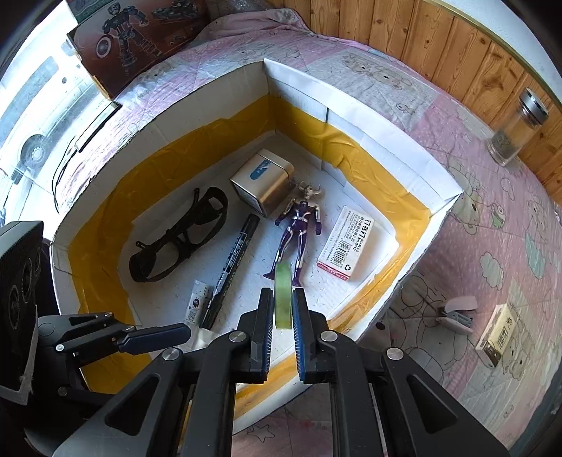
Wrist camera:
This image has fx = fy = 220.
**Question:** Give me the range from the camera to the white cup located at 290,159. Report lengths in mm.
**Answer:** Not in frame

**Question:** Is a cardboard box visible? Answer yes or no.
**Answer:** Yes

